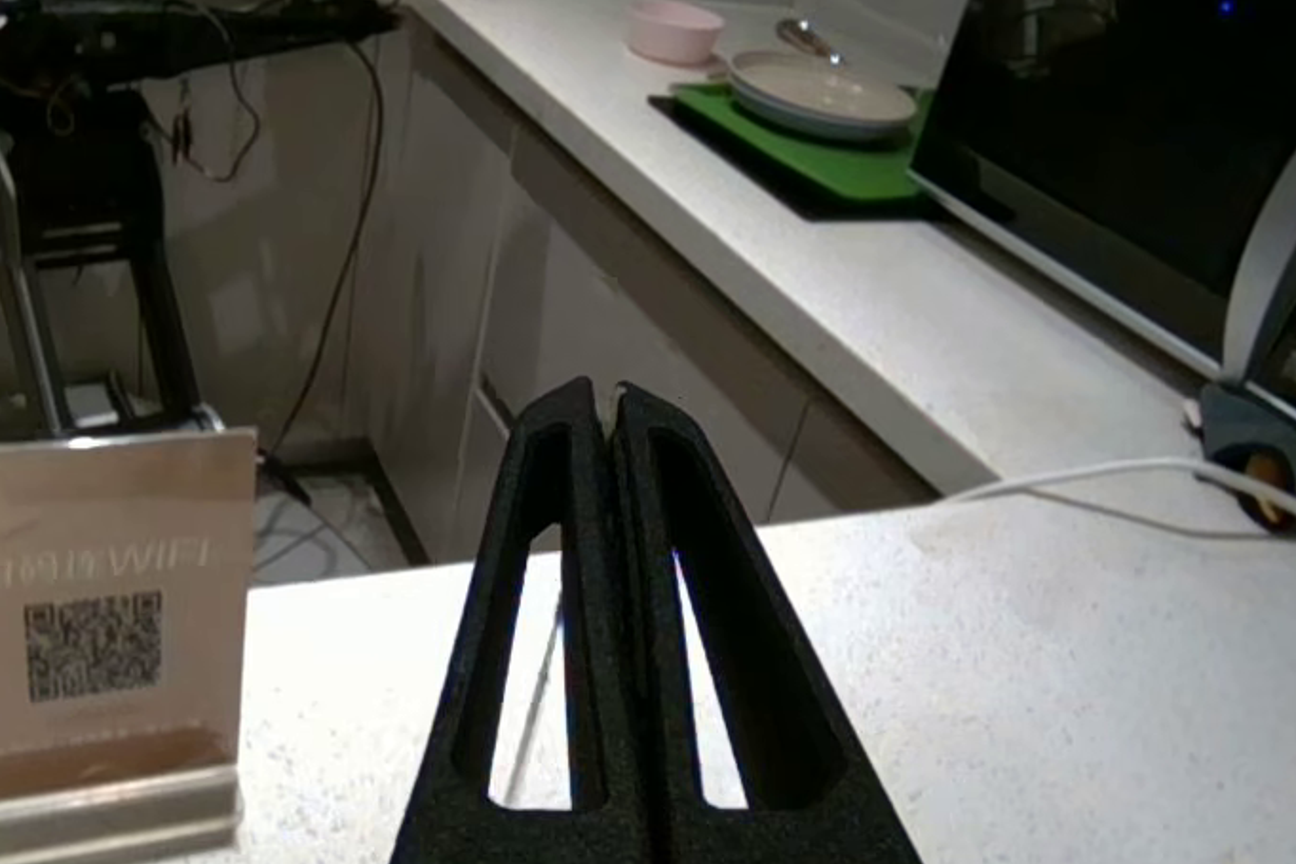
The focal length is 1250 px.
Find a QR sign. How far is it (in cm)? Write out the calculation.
Position in the image: (94, 638)
Edge pixels: (27, 655), (163, 639)
Size in pixels = sqrt((163 - 27)^2 + (655 - 639)^2) = 137 px
Physical size: about 4.3 cm
Distance from the camera = focal length * physical size / size in pixels = 1250 * 4.3 / 137 = 39.2 cm
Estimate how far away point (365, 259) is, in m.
1.868
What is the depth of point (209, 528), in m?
0.402
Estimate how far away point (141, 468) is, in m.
0.380
